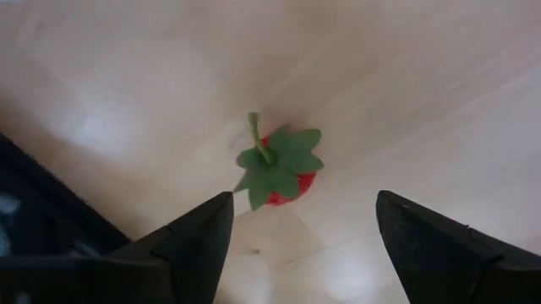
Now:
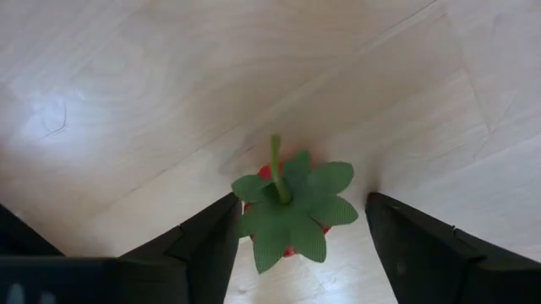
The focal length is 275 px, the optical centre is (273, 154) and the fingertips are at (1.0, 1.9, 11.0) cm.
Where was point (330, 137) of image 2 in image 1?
[312, 110]
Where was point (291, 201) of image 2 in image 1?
[275, 162]
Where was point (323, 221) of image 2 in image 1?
[299, 172]
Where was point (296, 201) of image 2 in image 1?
[279, 161]
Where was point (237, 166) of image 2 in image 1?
[242, 143]
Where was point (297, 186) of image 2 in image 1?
[280, 151]
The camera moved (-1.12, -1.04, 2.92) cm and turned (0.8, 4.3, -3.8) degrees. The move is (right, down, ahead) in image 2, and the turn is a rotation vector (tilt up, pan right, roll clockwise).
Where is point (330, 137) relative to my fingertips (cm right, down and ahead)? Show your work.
In image 1: (312, 110)
Lens distortion: small
Without the rotation = (312, 110) rotated by (-0.8, -4.3, 3.8) degrees = (294, 116)
Shift in x = 294 - 330 = -36 px
Pixels from centre = 294 - 273 = 21 px
Depth = (focal length * move right - pixels from centre * move ahead) / shift = (275 * (-1.12) - 21 * 2.92) / (-36) = (-308 - 61.32) / (-36) = -369.32 / (-36) = 10.3 cm
Right of the camera = (x - centre x) * depth / focal length = (330 - 273) * 10.3 / 275 = 2.1 cm
Down from the camera = (y - centre y) * depth / focal length = (137 - 154) * 10.3 / 275 = -0.6 cm
Offset = (right, down, depth) - fingertips = (2.1, -0.6, 10.3) - (1.0, 1.9, 11.0) = (1.1, -2.5, -0.7) cm
Between the fingers? no
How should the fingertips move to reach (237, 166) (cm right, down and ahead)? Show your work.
In image 1: (242, 143)
Lens distortion: small
Without the rotation = (242, 143) rotated by (-0.8, -4.3, 3.8) degrees = (222, 144)
Shift in y = 144 - 166 = -22 px
Pixels from centre = 144 - 154 = -10 px
Depth = (focal length * move down - pixels from centre * move ahead) / shift = (275 * (-1.04) - (-10) * 2.92) / (-22) = (-286 - (-29.2)) / (-22) = -256.8 / (-22) = 11.7 cm
Right of the camera = (x - centre x) * depth / focal length = (237 - 273) * 11.7 / 275 = -1.5 cm
Down from the camera = (y - centre y) * depth / focal length = (166 - 154) * 11.7 / 275 = 0.5 cm
Offset = (right, down, depth) - fingertips = (-1.5, 0.5, 11.7) - (1.0, 1.9, 11.0) = (-2.5, -1.4, 0.7) cm
Between the fingers? maybe
